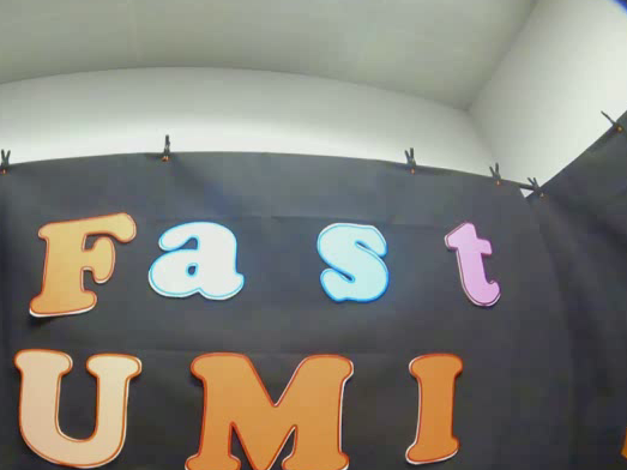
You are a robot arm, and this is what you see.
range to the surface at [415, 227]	92.9 cm
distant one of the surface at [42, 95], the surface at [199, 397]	the surface at [42, 95]
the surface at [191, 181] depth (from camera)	85.4 cm
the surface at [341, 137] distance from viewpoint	177.4 cm
